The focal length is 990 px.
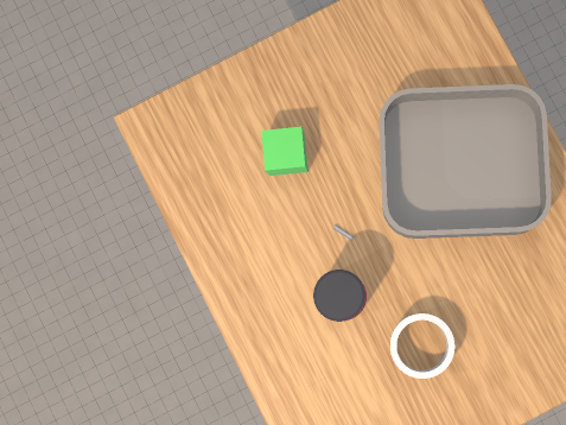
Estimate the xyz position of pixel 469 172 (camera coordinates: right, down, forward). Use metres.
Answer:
(0.286, -0.061, 1.509)

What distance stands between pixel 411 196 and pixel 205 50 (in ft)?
3.431

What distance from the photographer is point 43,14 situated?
97.15 inches

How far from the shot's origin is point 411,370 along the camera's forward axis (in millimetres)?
1445

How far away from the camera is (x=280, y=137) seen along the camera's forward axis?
1487 millimetres

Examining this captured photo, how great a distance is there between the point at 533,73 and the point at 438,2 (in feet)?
2.822

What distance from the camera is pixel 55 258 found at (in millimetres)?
2405

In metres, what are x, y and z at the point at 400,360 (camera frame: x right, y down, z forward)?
(0.172, 0.217, 1.448)

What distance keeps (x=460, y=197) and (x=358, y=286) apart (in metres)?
0.233

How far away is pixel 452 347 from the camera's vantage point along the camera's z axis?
144.2 centimetres

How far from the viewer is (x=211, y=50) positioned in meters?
2.415

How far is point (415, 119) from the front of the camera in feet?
5.006

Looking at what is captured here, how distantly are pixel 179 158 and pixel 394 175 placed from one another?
0.335 m

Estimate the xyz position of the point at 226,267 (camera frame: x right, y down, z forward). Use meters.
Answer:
(-0.087, 0.085, 1.537)

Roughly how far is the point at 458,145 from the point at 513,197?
116 millimetres

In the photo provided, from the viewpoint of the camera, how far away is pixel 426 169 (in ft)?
4.976

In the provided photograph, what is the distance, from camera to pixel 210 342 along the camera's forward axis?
2.346 m

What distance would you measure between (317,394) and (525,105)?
54.6 cm
